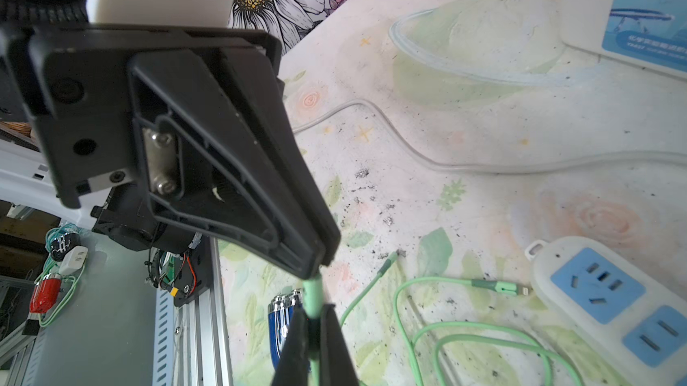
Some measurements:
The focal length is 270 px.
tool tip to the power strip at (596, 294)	205 mm
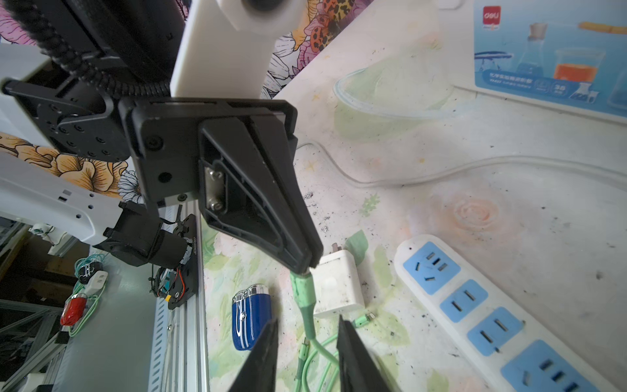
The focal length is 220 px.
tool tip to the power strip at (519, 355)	161 mm
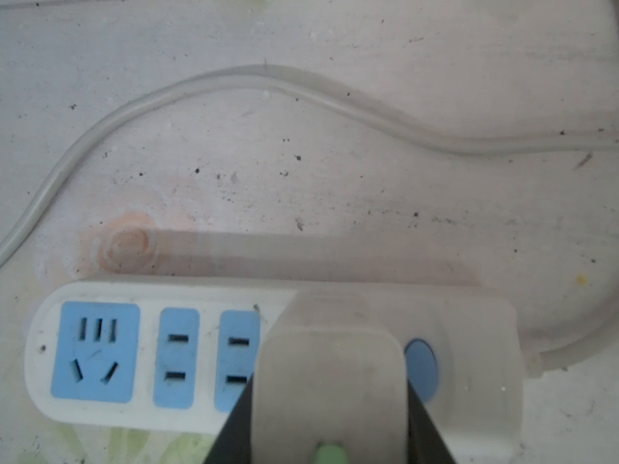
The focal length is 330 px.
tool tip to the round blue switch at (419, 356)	43 mm
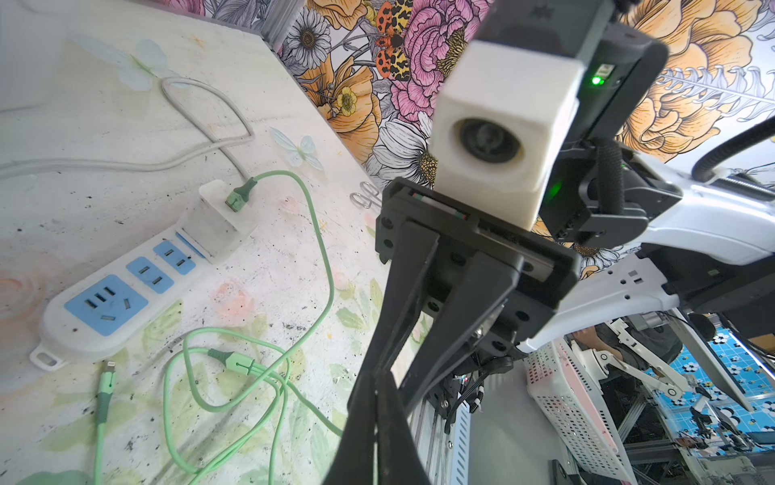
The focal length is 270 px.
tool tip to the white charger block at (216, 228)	223 mm
